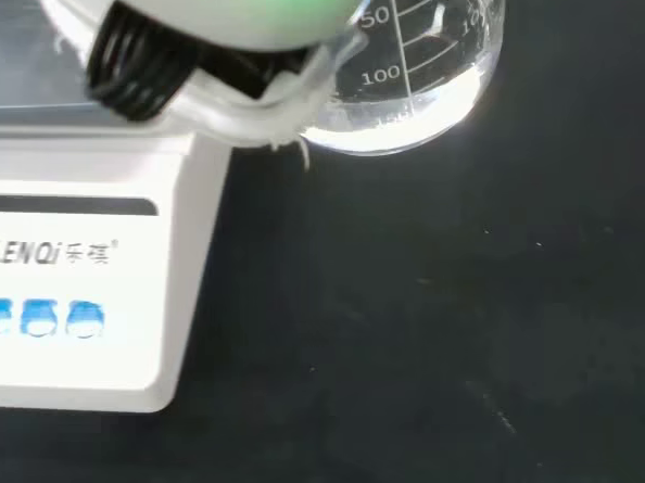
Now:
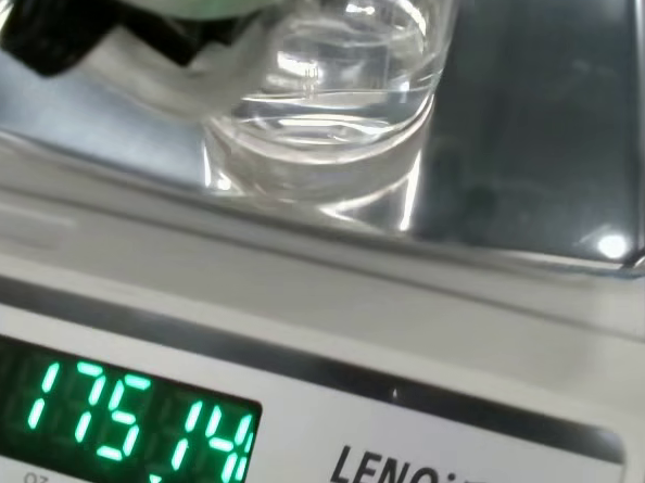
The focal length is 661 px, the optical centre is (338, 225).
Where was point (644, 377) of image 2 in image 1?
[175, 170]
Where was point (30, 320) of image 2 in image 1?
out of view
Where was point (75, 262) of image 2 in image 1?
out of view
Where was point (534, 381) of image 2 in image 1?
[107, 183]
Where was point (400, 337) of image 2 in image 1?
[26, 176]
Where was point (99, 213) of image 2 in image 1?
out of view
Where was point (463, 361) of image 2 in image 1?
[64, 181]
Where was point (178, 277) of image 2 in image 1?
out of view
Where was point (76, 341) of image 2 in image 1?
out of view
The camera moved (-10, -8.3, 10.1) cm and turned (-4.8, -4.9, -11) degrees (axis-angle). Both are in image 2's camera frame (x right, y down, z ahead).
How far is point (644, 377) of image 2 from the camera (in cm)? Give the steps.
Same point in image 1: (175, 170)
Lens distortion: small
Corrected for the turn = (175, 170) rotated by (4.8, 4.9, 11) degrees = (251, 91)
Shift in x = 251 - 644 = -393 px
Pixels from centre = 251 - 338 = -87 px
Depth = (focal length * move right - pixels from centre * move ahead) / shift = (661 * (-10) - (-87) * 10.1) / (-393) = (-6610 - (-878.7)) / (-393) = -5731.3 / (-393) = 14.6 cm
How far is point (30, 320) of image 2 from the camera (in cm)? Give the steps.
Same point in image 1: out of view, so can't triangulate
Depth by eye: about 14.9 cm
